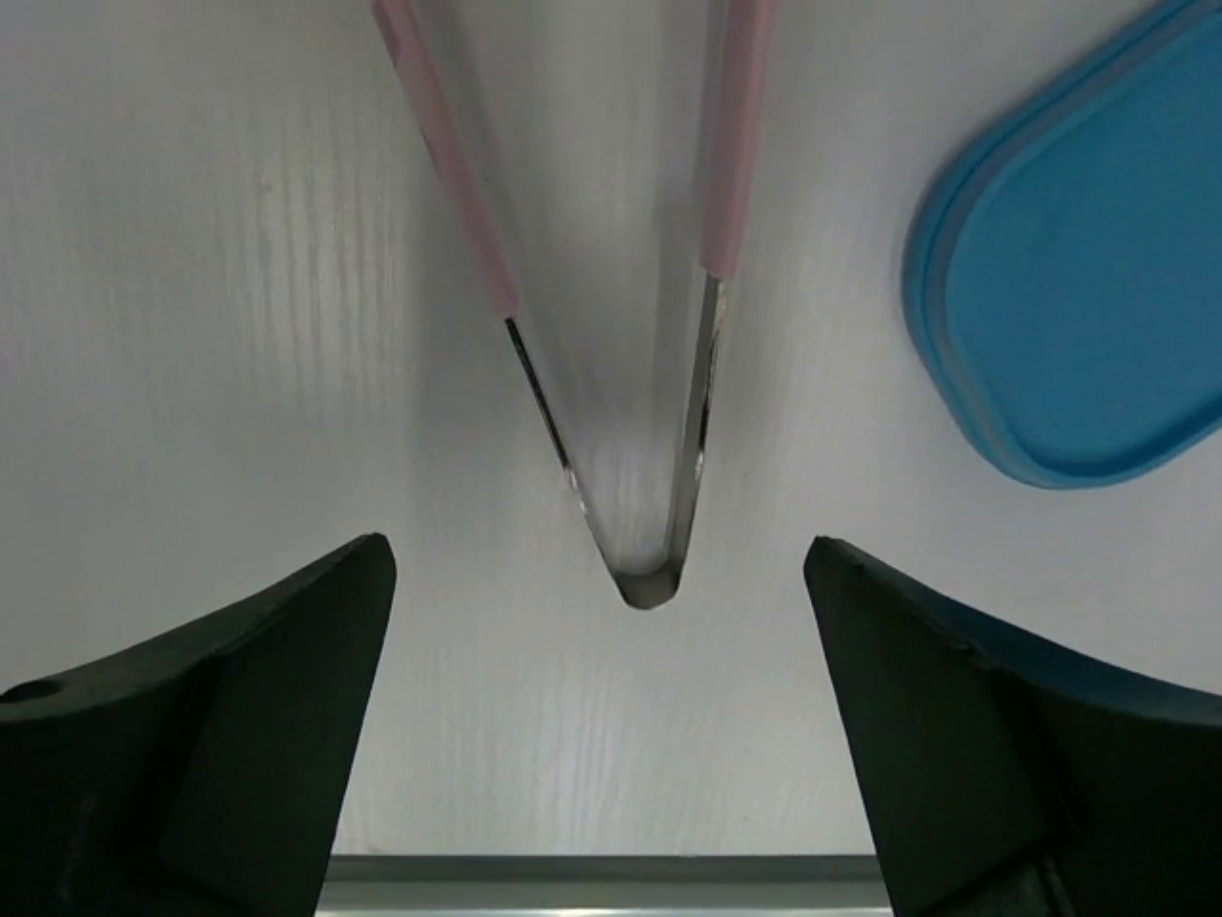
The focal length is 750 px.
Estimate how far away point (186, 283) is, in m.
0.162
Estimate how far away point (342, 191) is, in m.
0.158
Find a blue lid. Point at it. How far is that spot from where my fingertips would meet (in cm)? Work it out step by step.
Where the fingertips would meet: pixel (604, 562), depth ~ 14.9 cm
Blue lid: pixel (1062, 272), depth ~ 17.4 cm
Ahead = object depth - fingertip depth = 17.4 - 14.9 = 2.5 cm
Right of the fingertips ~ 10.8 cm
Down from the fingertips ~ -6.5 cm
Total distance = sqrt(ahead**2 + right**2 + down**2) = sqrt(2.5**2 + 10.8**2 + (-6.5)**2) = 12.9 cm
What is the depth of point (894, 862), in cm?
10.8
